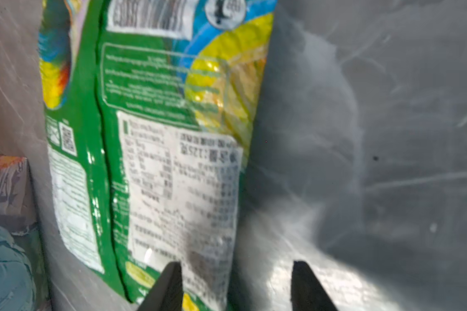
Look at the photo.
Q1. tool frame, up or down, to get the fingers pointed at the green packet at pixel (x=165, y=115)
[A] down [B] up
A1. [B] up

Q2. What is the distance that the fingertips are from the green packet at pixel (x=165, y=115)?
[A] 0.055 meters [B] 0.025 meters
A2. [A] 0.055 meters

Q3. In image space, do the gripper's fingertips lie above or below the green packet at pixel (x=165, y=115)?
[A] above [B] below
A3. [B] below

